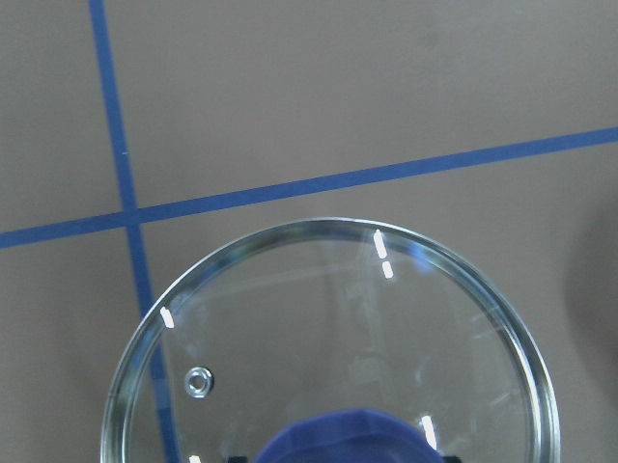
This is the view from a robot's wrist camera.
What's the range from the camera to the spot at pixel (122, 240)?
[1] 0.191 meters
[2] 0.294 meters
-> [2] 0.294 meters
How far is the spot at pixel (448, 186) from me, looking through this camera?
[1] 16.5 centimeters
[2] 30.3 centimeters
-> [2] 30.3 centimeters
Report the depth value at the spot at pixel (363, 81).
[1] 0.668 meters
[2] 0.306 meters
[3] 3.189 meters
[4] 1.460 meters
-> [2] 0.306 meters
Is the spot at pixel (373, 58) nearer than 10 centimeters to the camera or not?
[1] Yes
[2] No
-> [2] No
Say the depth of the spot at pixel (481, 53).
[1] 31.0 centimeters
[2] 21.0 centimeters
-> [1] 31.0 centimeters
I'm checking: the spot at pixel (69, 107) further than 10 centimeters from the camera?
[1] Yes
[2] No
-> [1] Yes
